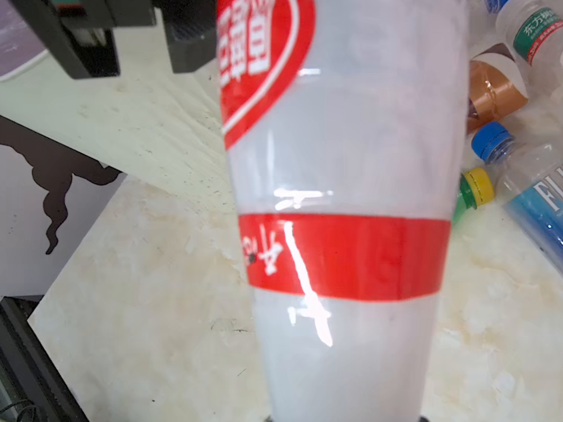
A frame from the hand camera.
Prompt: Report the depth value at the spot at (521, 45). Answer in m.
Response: It's about 0.312 meters away.

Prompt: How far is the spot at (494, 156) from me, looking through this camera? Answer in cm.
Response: About 29.6 centimeters.

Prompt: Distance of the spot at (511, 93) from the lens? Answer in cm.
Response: 29.0 centimeters.

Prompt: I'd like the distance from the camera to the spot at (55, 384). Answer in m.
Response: 0.502 meters from the camera.

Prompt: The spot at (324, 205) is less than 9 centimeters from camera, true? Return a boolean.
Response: true

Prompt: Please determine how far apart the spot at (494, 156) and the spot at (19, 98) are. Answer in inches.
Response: Straight line: 13.5 inches.

